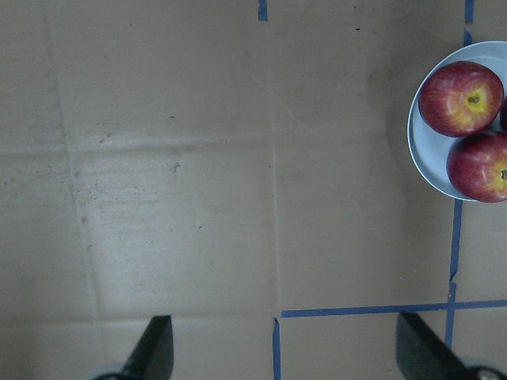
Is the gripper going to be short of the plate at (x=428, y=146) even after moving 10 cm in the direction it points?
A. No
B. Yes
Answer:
B. Yes
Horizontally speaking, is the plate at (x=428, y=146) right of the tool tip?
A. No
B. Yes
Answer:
B. Yes
